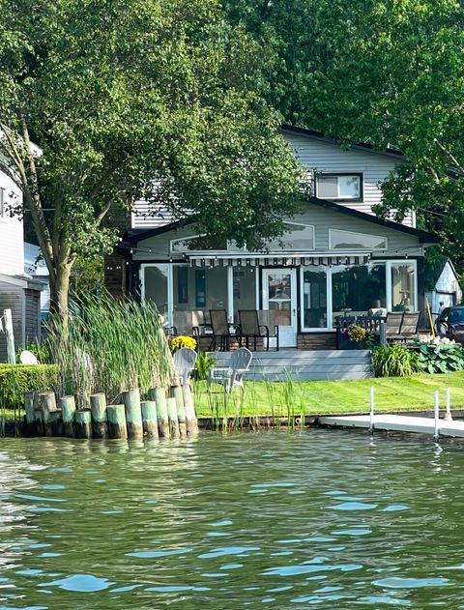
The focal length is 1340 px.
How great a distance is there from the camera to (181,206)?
36000mm

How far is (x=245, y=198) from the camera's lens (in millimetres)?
34750

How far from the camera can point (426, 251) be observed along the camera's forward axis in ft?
166

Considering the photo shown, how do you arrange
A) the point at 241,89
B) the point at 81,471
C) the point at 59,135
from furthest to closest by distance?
the point at 241,89 → the point at 59,135 → the point at 81,471

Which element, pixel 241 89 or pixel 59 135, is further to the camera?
pixel 241 89

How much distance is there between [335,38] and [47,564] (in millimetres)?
41648

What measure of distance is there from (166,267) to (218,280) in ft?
5.49

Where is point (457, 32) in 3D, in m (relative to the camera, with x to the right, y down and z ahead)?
(6.41, -7.74, 38.16)

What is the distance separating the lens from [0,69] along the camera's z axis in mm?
32188

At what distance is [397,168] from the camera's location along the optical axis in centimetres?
3819

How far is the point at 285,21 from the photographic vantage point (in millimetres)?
57969

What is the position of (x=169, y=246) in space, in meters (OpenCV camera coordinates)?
(-1.92, -1.82, 41.41)

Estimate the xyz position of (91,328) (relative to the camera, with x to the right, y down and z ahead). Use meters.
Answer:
(-2.46, 0.41, 23.55)

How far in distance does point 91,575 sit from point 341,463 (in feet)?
27.1

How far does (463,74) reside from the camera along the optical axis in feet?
119

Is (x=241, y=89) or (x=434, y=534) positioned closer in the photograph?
(x=434, y=534)

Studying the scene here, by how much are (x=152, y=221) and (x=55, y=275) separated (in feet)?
36.7

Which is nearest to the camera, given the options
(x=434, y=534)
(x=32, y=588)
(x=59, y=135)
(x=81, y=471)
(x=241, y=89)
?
(x=32, y=588)

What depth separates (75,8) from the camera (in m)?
31.4

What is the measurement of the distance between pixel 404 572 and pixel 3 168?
25081 mm

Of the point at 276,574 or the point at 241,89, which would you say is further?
the point at 241,89

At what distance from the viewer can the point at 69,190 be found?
31.9 meters

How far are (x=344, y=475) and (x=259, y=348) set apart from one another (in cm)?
1954
